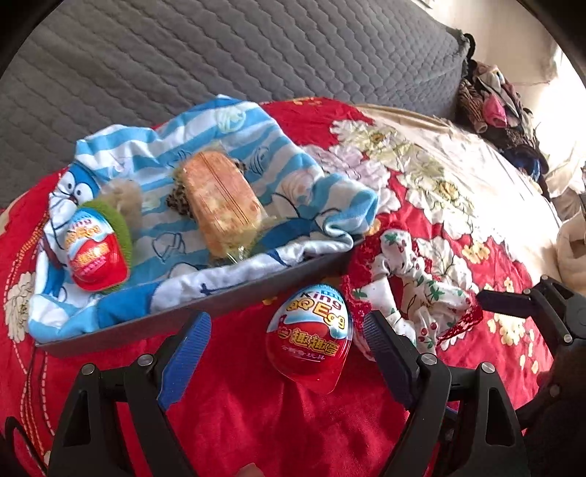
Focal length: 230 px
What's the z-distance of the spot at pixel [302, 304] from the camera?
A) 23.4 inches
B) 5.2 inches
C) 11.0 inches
B
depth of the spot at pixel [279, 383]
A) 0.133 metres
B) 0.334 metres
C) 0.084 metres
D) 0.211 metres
A
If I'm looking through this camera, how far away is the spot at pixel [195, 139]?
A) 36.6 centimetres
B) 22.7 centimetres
B
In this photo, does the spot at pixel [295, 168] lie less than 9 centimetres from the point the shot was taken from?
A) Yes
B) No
B
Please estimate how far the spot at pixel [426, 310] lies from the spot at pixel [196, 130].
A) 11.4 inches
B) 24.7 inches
A
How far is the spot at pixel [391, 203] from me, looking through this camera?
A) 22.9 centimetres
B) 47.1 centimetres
A
